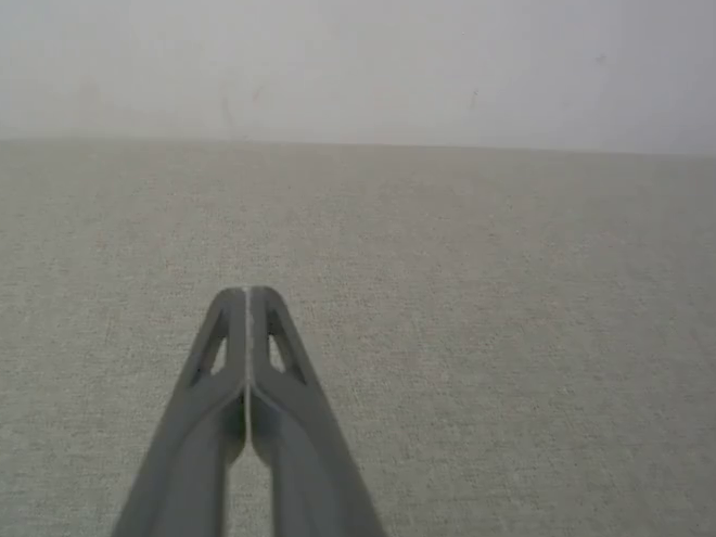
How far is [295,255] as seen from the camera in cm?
27.8

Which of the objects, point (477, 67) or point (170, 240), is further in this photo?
point (477, 67)

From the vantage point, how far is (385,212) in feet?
1.064

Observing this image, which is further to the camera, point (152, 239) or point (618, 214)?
point (618, 214)

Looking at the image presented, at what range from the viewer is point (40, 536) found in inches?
6.39

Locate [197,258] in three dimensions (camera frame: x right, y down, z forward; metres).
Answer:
(-0.082, -0.005, 0.267)

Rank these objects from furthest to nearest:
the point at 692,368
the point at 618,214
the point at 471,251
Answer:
1. the point at 618,214
2. the point at 471,251
3. the point at 692,368

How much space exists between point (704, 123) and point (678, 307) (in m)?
0.490

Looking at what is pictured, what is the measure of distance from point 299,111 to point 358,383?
16.06 inches

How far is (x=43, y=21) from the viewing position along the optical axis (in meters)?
0.450

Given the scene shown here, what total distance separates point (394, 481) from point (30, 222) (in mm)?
241

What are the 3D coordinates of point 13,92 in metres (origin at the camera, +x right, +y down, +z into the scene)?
(-0.352, -0.180, 0.487)

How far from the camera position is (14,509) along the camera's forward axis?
16.7cm

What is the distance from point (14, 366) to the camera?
0.205 metres

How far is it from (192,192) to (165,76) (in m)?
0.253

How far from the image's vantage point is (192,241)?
280 millimetres

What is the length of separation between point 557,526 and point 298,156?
27.7 centimetres

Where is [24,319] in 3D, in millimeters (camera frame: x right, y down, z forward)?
(-152, 24, 225)

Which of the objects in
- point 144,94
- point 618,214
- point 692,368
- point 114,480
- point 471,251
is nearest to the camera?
point 114,480

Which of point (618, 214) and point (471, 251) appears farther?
point (618, 214)

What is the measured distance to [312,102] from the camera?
557 millimetres

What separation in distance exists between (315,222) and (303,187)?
0.047 meters

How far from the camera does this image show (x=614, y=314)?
271 millimetres
